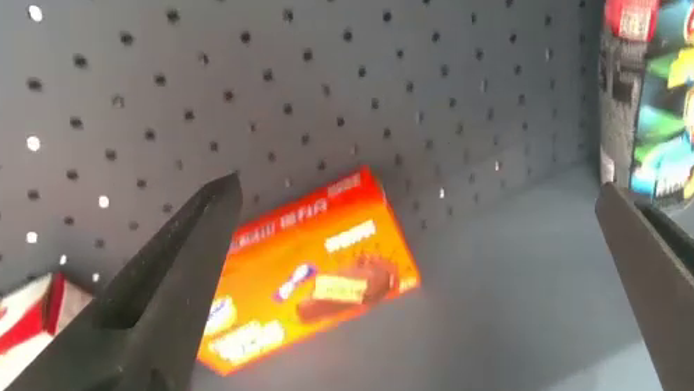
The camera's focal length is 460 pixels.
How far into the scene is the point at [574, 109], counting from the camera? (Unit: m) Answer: approximately 0.345m
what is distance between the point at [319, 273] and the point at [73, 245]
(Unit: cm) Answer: approximately 16.1cm
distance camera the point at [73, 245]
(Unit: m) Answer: approximately 0.308m
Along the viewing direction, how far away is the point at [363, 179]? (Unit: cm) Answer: approximately 32.1cm
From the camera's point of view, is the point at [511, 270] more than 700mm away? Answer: no
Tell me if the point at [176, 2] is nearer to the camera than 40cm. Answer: yes
